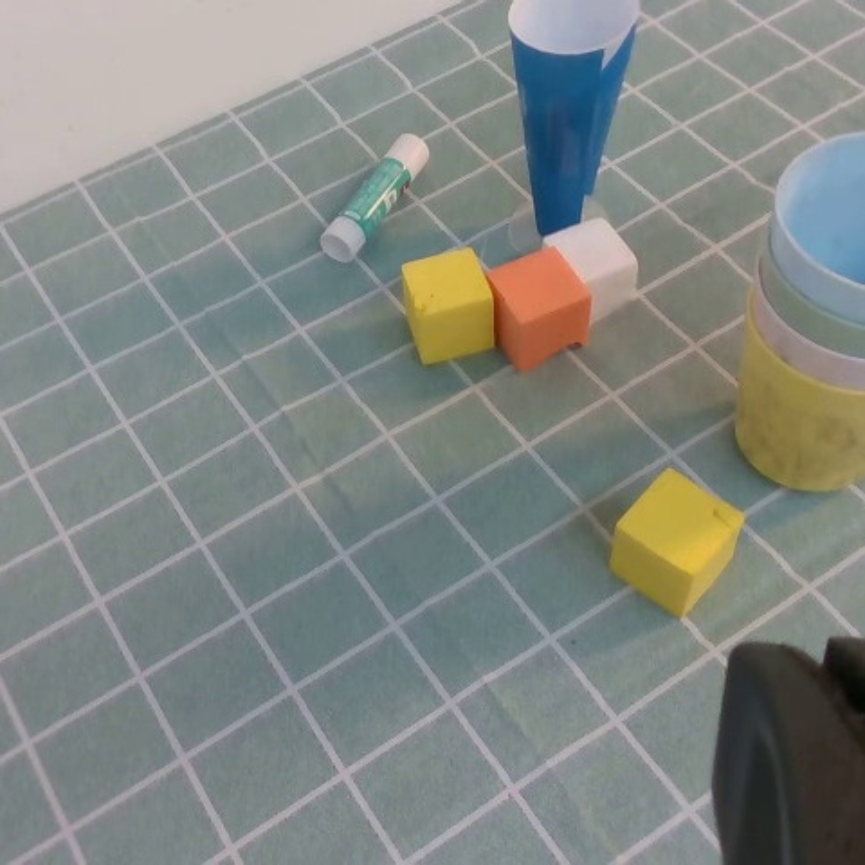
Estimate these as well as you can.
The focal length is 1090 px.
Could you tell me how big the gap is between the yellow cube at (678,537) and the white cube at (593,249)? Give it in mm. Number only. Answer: 111
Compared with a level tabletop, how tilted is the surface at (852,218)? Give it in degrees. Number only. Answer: 81
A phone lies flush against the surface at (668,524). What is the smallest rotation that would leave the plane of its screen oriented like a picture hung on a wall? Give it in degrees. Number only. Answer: 89
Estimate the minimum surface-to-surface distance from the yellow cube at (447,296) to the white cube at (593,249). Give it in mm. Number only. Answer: 36
